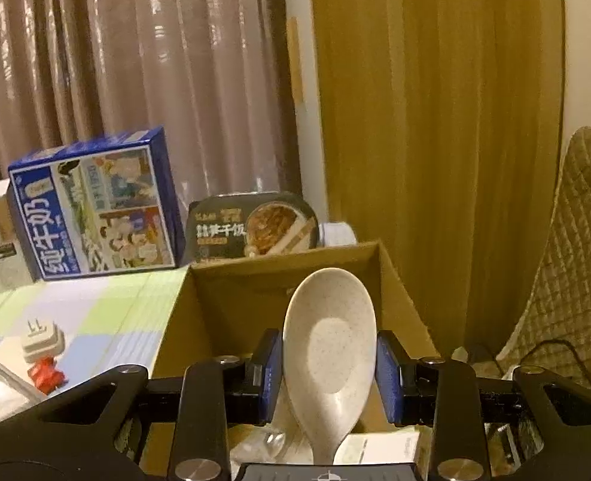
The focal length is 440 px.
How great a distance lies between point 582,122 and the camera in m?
0.714

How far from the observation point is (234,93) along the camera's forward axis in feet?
4.926

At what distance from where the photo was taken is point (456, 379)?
0.085 metres

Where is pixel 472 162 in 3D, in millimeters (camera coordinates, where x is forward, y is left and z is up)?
(811, -340, 151)

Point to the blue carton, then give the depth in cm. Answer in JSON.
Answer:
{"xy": [97, 206], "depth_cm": 68.9}

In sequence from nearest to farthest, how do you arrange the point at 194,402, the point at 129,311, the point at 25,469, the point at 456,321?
the point at 25,469
the point at 194,402
the point at 129,311
the point at 456,321

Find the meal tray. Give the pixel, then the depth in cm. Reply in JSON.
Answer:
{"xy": [253, 228], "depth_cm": 67.5}

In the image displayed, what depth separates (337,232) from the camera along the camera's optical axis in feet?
2.609

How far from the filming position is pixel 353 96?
74.5 centimetres

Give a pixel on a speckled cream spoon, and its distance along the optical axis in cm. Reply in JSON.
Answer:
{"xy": [330, 347], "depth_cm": 14.4}

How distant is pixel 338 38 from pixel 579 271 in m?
0.590

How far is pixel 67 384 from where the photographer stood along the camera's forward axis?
49.9 cm

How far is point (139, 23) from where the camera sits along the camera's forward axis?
1.405 metres

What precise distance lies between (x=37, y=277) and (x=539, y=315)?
99.6 centimetres

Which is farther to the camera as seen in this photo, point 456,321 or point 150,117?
point 150,117

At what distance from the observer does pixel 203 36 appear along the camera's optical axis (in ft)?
4.684

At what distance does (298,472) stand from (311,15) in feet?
2.525

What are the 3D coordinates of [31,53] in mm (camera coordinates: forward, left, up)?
(1353, 995, 682)

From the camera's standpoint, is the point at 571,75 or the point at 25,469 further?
the point at 571,75

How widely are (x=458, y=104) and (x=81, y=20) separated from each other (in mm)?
1344
